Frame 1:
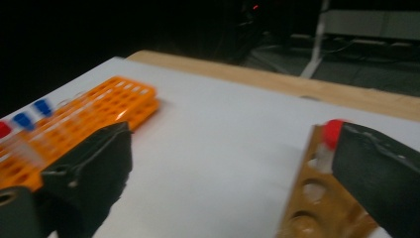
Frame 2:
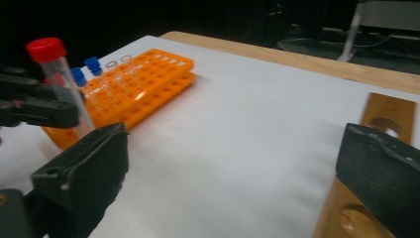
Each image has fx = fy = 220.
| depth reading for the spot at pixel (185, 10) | 159.0cm |
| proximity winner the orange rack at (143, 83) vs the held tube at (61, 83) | the held tube |
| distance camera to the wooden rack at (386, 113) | 17.9cm |
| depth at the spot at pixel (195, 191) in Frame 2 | 24.5cm |
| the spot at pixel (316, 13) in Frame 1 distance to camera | 175.6cm |
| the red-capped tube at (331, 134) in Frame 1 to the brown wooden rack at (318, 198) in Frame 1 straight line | 5.2cm |
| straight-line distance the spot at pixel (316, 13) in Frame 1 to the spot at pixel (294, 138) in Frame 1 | 185.6cm |
